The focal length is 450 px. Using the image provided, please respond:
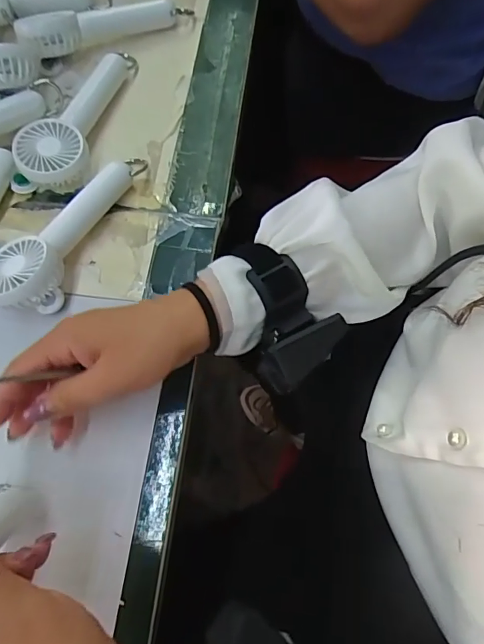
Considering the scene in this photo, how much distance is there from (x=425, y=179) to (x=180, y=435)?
0.823 feet

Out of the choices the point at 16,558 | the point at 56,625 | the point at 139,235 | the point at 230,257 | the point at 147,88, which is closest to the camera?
the point at 56,625

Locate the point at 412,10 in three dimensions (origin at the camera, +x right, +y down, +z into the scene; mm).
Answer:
(162, -296, 408)

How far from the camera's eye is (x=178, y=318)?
0.278 metres

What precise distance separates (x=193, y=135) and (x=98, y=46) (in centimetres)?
14.8

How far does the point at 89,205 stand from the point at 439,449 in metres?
0.303

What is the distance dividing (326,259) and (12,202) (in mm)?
276

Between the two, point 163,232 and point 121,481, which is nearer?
point 121,481

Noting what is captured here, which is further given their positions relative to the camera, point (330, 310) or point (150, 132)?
point (150, 132)

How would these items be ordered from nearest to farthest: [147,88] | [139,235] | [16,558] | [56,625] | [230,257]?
[56,625]
[16,558]
[230,257]
[139,235]
[147,88]

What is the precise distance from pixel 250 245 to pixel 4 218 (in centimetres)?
21.9

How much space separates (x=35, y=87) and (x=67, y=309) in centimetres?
21.4

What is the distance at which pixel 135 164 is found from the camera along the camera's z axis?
1.273 ft

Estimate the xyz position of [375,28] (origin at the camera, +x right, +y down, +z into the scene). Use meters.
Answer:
(0.131, -0.289, 0.423)

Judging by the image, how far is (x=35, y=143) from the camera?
365 millimetres

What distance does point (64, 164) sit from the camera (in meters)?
0.363

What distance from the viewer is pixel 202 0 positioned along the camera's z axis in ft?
1.468

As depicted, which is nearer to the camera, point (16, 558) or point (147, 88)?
point (16, 558)

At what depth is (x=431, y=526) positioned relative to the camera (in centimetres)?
23.3

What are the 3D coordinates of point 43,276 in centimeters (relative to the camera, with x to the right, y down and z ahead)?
(-14.5, -3.4, 32.7)

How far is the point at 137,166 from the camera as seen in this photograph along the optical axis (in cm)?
38.8

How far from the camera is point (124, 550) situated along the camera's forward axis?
30.3cm

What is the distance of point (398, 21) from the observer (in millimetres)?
417
